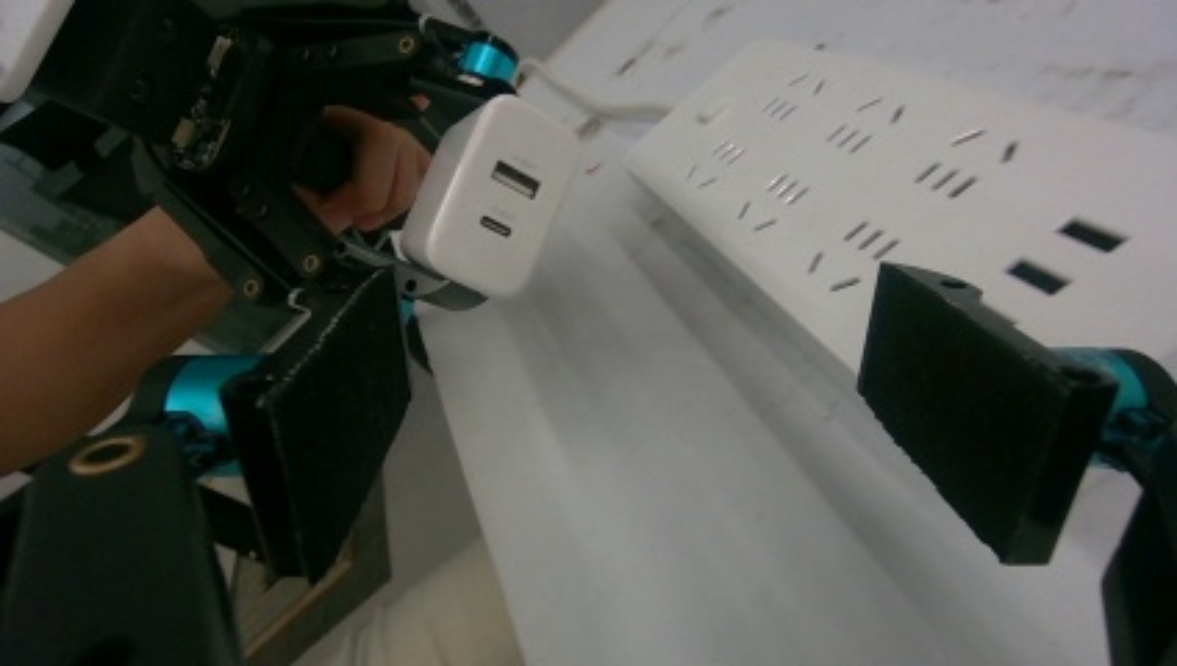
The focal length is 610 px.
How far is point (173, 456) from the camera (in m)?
0.063
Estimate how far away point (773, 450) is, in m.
0.181
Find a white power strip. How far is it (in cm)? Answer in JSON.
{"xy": [839, 165], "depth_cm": 19.2}
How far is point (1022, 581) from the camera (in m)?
0.127
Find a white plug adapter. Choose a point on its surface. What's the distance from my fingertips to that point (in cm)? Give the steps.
Where the fingertips would meet: pixel (635, 367), depth ≈ 11.2 cm
White plug adapter: pixel (495, 181), depth ≈ 15.0 cm
Ahead = object depth − fingertip depth = 15.0 − 11.2 = 3.8 cm
Right of the fingertips ≈ -3.2 cm
Down from the fingertips ≈ -4.4 cm
Total distance = √(ahead² + right² + down²) = √(3.8² + (-3.2)² + (-4.4)²) = 6.6 cm
